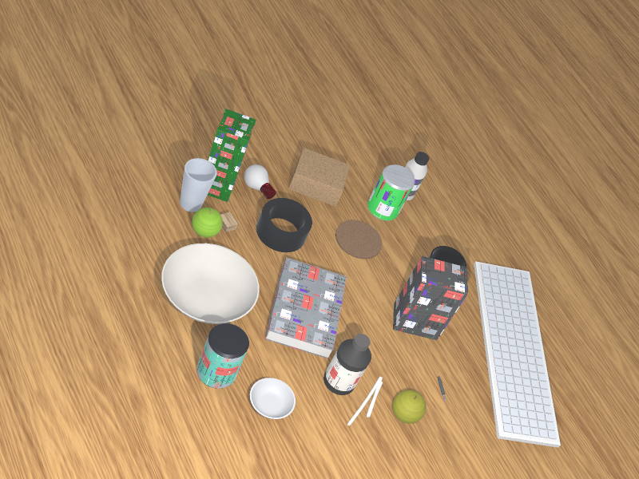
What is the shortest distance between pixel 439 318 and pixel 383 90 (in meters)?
0.746

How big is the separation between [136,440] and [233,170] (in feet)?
1.995

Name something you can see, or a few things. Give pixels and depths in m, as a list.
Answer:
- bottle (348, 365): 1.874 m
- box (430, 298): 2.000 m

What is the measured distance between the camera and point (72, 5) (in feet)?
7.964

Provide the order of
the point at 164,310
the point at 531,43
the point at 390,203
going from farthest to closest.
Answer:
the point at 531,43, the point at 390,203, the point at 164,310

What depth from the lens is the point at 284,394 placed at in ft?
6.225

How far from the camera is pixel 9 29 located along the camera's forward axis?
2315 millimetres

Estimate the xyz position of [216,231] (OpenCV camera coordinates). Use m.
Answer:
(-0.208, -0.017, 2.069)

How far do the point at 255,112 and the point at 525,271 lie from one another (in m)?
0.713

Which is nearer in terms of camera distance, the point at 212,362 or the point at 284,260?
the point at 212,362

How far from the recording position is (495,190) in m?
2.449

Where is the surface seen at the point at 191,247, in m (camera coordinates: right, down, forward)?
(-0.251, 0.016, 2.016)

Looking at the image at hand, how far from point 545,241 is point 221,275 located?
802mm

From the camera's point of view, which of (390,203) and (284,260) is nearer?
(284,260)

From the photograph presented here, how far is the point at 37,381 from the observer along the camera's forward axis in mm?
1781

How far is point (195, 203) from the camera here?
82.92 inches

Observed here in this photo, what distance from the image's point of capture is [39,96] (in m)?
2.210

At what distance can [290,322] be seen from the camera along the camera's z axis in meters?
1.983
